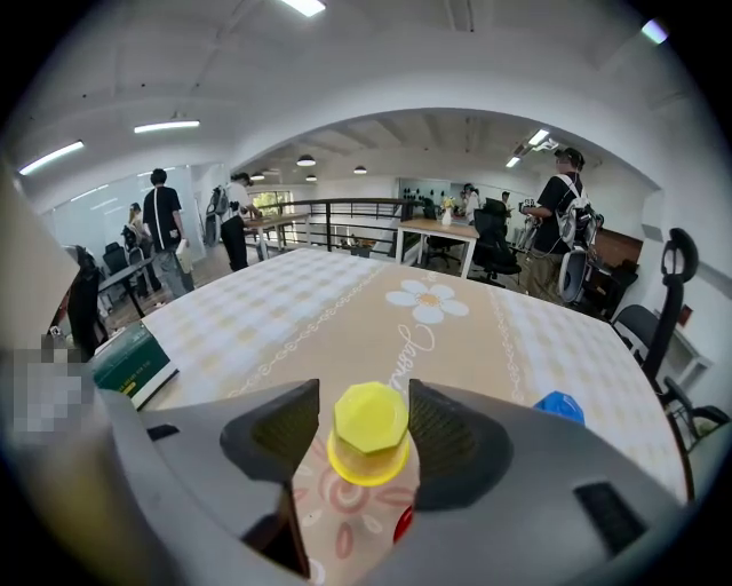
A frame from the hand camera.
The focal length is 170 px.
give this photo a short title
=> gripper at work in a busy office
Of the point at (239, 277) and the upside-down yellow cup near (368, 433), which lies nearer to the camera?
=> The upside-down yellow cup near (368, 433)
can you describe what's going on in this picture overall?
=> a gripper is reaching over a table with a checkered, flower-print tablecloth and has a small yellow object between its jaws. behind the table is an open, white-walled office-like space with desks, chairs and a black railing. several people are standing around in the background, some wearing backpacks.
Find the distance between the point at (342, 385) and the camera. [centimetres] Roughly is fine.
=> 19 cm
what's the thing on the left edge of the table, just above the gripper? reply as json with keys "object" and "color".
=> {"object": "box", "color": "green"}
